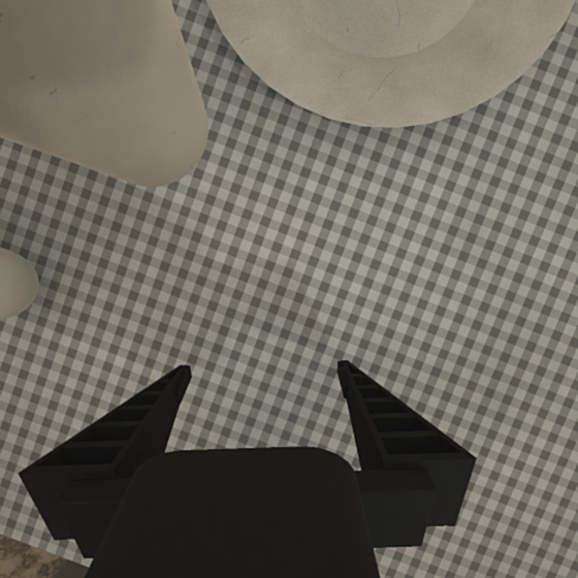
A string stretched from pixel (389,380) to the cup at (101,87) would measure 5.8 inches.
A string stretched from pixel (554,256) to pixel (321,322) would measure 4.4 inches.
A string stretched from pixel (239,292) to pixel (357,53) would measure 4.7 inches.
